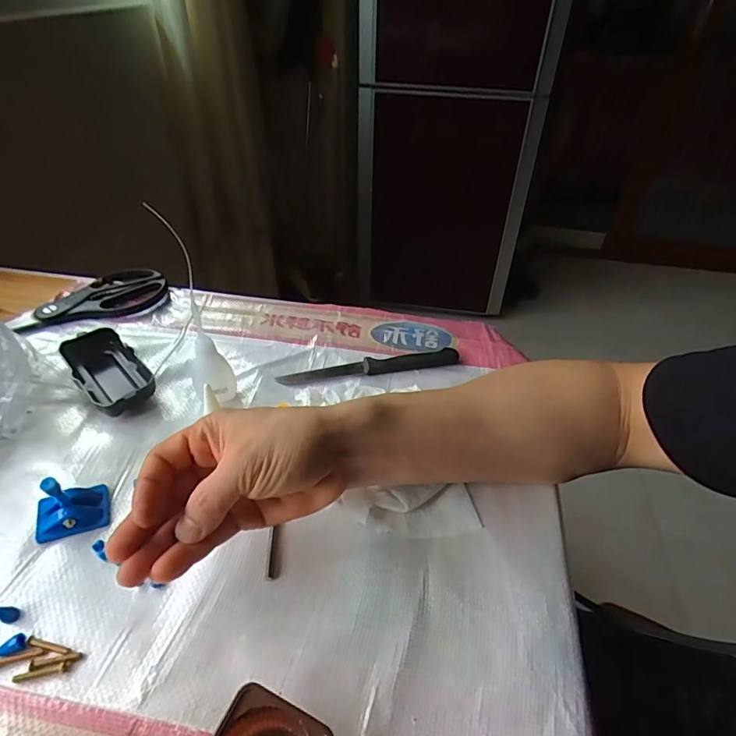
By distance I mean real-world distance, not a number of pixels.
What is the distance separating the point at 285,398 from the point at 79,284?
333 millimetres

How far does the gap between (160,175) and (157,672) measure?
1426 millimetres

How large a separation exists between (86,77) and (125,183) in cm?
26.4

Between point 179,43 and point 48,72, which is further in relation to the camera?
point 179,43

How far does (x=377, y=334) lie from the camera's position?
511 mm

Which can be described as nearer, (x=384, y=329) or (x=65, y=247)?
(x=384, y=329)

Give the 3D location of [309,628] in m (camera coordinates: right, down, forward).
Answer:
(-0.035, 0.156, 0.283)

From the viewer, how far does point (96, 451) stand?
38.4cm

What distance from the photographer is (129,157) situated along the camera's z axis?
1310 mm

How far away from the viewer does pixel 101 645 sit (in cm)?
27.8

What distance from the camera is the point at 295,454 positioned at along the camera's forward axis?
0.271 meters

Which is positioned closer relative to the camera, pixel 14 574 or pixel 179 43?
pixel 14 574

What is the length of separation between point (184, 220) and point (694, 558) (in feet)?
5.476

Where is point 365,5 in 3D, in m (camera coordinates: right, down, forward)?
(-0.007, -0.973, 1.271)

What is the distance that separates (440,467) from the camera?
32.3 centimetres

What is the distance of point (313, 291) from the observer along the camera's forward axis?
1950 millimetres

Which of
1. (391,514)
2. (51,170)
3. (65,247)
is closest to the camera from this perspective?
(391,514)

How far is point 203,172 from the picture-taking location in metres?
1.476

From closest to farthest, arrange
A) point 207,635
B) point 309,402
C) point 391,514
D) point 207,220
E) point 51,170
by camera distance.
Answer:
point 207,635, point 391,514, point 309,402, point 51,170, point 207,220

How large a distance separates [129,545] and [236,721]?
10.4 cm

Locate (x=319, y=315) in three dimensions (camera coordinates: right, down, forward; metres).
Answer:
(-0.055, -0.059, 0.536)

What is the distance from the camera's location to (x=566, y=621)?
0.292m

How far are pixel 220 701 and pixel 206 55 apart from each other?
149.7 cm
